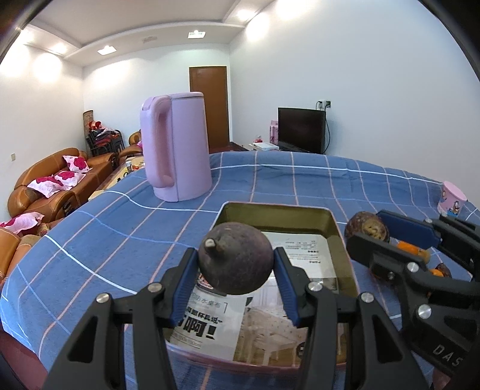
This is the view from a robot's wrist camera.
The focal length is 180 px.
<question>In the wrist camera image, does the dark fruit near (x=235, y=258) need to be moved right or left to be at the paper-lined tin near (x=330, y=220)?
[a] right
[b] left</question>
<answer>a</answer>
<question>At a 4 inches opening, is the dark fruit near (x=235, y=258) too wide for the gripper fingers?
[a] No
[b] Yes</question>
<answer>a</answer>
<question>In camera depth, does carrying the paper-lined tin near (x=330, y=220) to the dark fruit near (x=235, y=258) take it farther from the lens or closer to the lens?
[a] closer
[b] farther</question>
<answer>a</answer>
